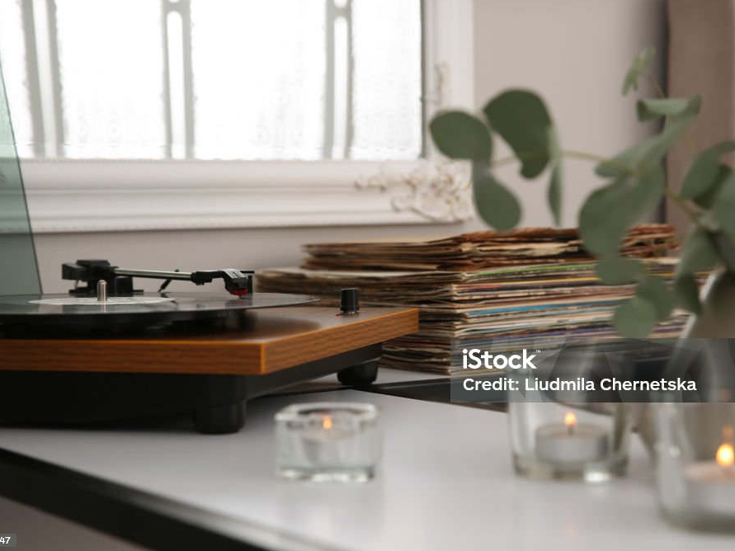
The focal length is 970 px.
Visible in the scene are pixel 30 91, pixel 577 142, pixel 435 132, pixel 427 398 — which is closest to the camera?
pixel 435 132

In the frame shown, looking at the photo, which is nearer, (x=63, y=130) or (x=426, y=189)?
(x=63, y=130)

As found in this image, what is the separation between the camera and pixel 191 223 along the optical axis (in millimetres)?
1336

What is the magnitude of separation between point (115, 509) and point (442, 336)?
567mm

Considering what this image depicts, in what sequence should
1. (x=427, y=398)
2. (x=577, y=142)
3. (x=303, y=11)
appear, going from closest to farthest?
(x=427, y=398), (x=303, y=11), (x=577, y=142)

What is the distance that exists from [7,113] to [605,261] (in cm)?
75

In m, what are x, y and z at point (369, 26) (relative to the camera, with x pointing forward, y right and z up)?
(1.55, 0.00, 0.40)

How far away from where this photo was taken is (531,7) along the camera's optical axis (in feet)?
5.63

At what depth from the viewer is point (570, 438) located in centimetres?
63

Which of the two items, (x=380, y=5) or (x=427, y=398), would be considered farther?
(x=380, y=5)

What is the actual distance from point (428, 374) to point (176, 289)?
40 cm

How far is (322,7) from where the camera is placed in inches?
59.5

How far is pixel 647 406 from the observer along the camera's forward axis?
0.63 m

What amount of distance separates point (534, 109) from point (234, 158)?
87 centimetres

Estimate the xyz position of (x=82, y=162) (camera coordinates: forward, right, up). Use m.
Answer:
(1.25, -0.37, 0.15)

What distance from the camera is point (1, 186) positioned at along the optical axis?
109 centimetres

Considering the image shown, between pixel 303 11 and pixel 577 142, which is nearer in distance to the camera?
pixel 303 11

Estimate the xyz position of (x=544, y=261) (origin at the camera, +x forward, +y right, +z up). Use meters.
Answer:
(1.20, 0.22, 0.02)

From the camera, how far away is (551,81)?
1.75 meters

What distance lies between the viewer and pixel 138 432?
31.3 inches

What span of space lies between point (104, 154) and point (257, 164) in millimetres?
216

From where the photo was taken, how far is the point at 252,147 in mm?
1444

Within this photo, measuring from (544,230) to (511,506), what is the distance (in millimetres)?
663
